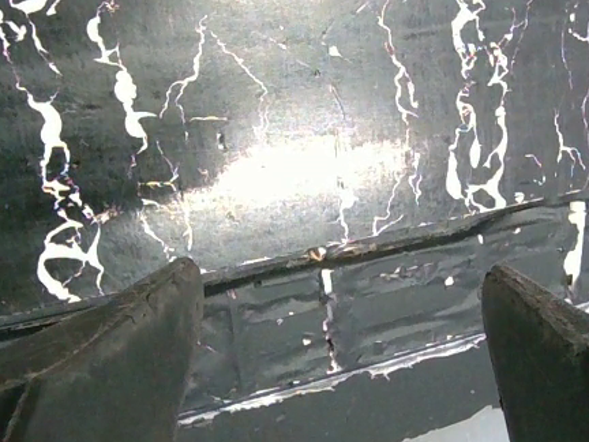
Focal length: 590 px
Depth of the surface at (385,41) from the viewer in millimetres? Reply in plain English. As far as I can tell, the surface at (385,41) is 288 mm from the camera.
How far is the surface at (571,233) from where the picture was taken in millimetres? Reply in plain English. The surface at (571,233) is at a depth of 357 mm.
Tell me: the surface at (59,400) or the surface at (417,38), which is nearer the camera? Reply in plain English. Looking at the surface at (59,400) and the surface at (417,38), the camera sits closer to the surface at (59,400).
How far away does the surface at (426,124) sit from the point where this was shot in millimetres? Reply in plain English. The estimated depth of the surface at (426,124) from the camera is 306 mm.
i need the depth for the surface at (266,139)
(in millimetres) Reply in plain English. The estimated depth of the surface at (266,139) from the camera is 284 mm.
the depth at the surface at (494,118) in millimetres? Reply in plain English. Along the camera's viewing axis, the surface at (494,118) is 318 mm out.
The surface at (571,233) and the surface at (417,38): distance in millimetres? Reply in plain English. Going straight from the surface at (571,233) to the surface at (417,38) covers 164 mm.
